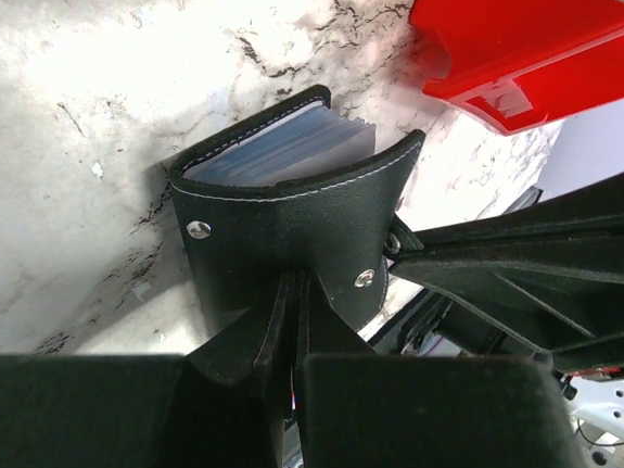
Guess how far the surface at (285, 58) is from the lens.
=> 13.2 centimeters
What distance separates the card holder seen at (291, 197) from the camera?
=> 11.5 centimeters
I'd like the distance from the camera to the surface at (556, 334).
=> 17.2 centimeters
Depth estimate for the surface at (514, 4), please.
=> 14.3 centimeters
